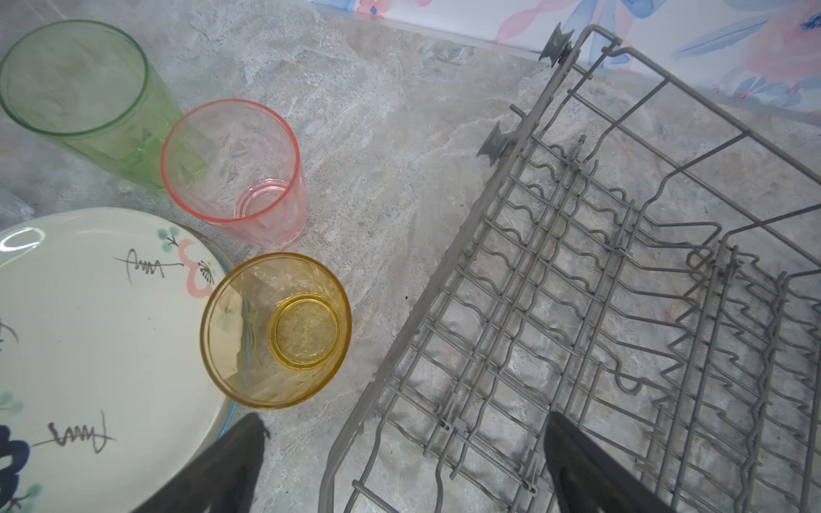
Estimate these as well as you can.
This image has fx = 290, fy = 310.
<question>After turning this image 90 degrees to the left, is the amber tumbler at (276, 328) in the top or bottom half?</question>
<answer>bottom</answer>
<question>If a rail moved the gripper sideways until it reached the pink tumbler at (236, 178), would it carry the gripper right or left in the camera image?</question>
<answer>left</answer>
